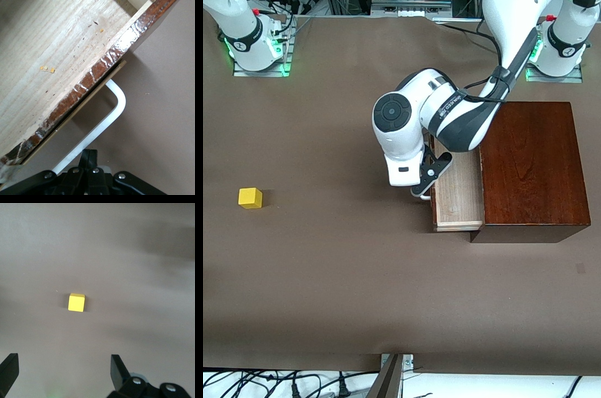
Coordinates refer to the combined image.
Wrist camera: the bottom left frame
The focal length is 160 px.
What's the approach-axis offset to the yellow block seen at 76,302 from the fingertips? In cm, please.
=> About 35.1cm.
What is the two-direction offset between the gripper axis and the yellow block seen at 76,302? In cm, please.
=> Right 1.4cm, up 1.4cm.
